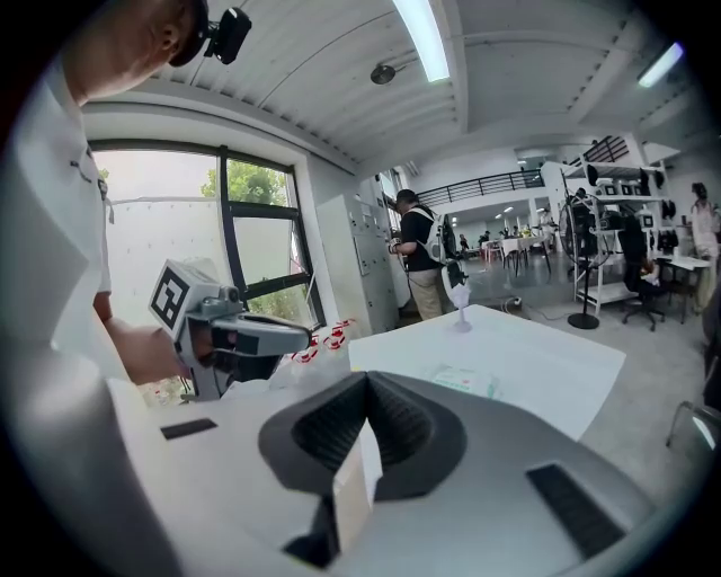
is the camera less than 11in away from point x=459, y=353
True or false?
false
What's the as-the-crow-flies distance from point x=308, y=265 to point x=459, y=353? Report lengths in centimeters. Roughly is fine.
198cm
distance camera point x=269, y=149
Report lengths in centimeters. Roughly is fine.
145cm
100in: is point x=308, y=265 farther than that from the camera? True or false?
false
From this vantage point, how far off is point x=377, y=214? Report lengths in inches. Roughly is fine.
92in
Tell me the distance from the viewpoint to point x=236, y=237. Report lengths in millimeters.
1329mm
